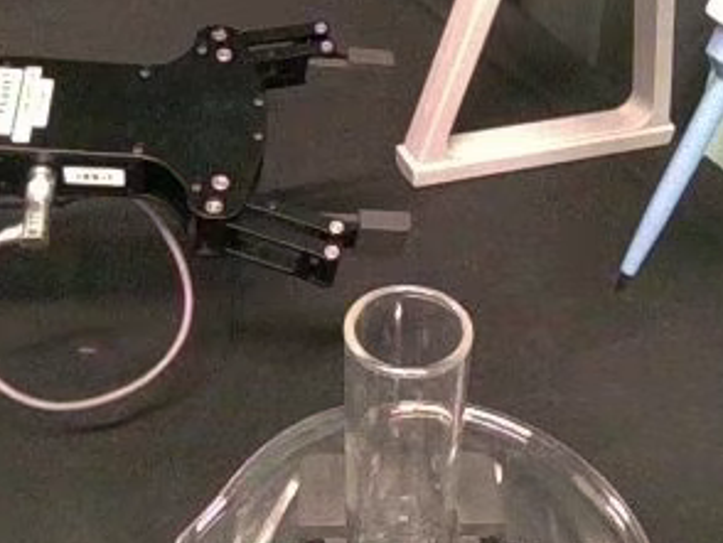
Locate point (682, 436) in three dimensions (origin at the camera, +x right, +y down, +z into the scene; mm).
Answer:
(129, 65, 401)

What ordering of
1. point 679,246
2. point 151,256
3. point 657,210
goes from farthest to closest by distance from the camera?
point 679,246 > point 151,256 > point 657,210

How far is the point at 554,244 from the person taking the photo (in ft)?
1.596

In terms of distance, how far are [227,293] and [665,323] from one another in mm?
199

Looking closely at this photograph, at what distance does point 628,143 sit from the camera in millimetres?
553

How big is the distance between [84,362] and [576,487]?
0.861ft

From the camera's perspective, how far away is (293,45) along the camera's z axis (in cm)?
37.2

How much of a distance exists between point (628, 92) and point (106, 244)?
34.3 centimetres

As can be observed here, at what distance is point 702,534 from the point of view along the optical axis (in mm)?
367

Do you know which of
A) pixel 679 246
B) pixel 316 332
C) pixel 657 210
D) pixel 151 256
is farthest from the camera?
pixel 679 246

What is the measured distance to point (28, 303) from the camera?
16.56 inches

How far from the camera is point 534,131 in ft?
1.786

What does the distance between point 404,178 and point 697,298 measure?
6.24 inches

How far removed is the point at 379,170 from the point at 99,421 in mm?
214

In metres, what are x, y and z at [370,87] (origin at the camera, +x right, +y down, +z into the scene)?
(0.005, -0.114, 0.590)

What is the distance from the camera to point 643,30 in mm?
523

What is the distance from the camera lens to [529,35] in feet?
2.173

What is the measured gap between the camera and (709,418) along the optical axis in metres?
0.408

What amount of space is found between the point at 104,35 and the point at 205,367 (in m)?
0.319

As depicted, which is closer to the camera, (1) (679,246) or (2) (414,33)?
(1) (679,246)

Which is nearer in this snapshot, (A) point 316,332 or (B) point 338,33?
(A) point 316,332

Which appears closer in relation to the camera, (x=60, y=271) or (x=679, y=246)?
(x=60, y=271)

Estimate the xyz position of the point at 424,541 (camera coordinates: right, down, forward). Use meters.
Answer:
(0.009, 0.039, 0.145)
